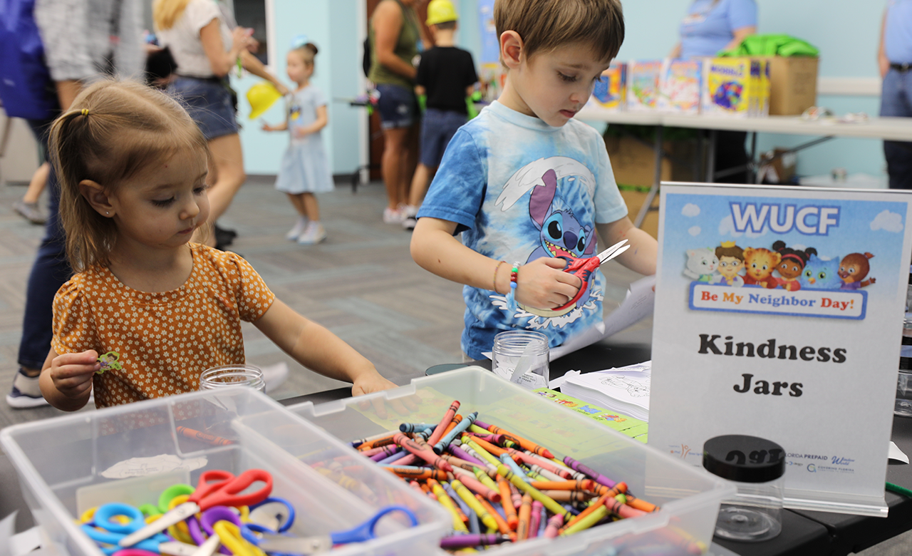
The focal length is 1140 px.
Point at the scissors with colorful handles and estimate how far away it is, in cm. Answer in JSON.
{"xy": [328, 539], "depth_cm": 78.7}
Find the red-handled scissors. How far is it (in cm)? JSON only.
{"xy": [209, 497], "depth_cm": 82.6}
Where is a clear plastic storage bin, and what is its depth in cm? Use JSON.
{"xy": [554, 433], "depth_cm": 98.1}
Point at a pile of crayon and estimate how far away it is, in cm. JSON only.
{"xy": [502, 483], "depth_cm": 89.1}
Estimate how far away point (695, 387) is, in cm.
95.4
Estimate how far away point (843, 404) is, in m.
0.942
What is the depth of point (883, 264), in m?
0.915
